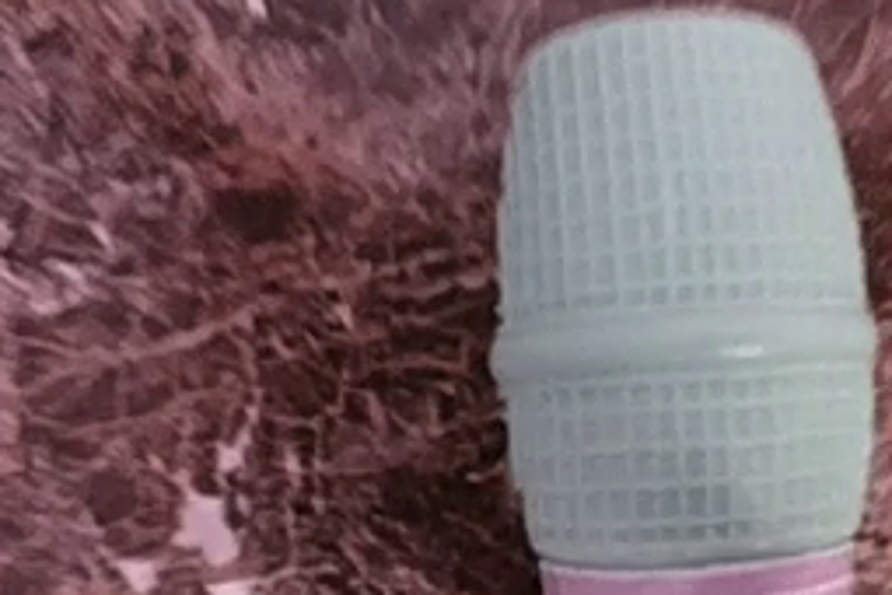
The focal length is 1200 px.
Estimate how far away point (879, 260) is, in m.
0.171
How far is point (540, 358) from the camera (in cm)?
12.8
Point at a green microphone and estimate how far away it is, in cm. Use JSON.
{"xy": [687, 351], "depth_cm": 12.5}
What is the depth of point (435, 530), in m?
0.159
